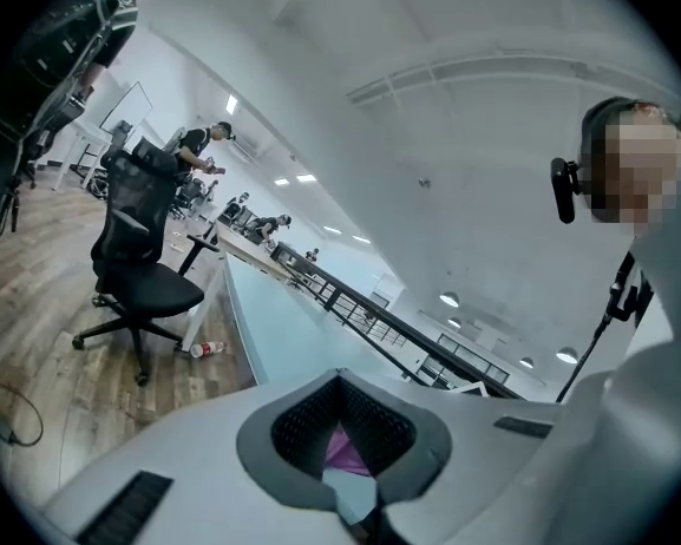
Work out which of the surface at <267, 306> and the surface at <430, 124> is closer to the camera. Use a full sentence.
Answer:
From the camera's viewpoint, the closer of the surface at <267, 306> and the surface at <430, 124> is the surface at <267, 306>.
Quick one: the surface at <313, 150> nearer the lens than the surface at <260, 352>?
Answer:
No.
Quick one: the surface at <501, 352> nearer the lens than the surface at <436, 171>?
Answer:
No.
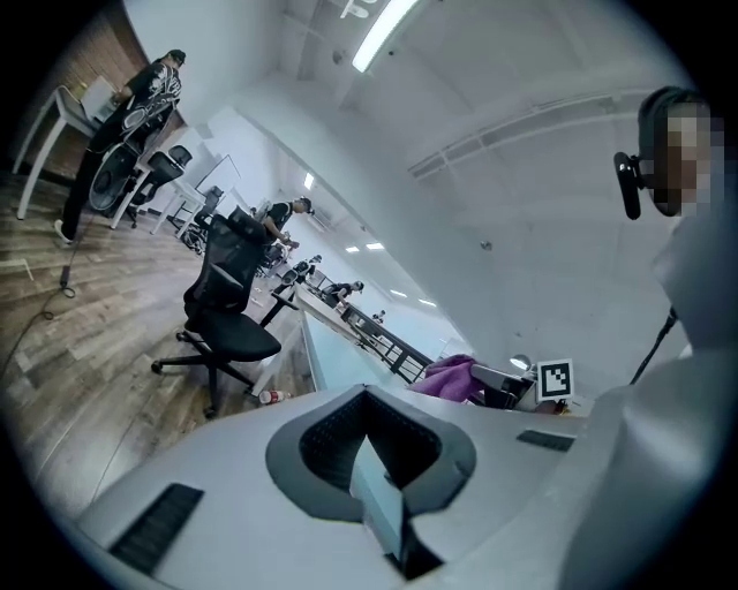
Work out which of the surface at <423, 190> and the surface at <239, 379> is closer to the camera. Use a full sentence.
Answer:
From the camera's viewpoint, the closer of the surface at <423, 190> and the surface at <239, 379> is the surface at <239, 379>.
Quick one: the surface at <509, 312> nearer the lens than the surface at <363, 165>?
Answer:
No.
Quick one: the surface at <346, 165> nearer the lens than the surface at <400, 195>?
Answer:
Yes.
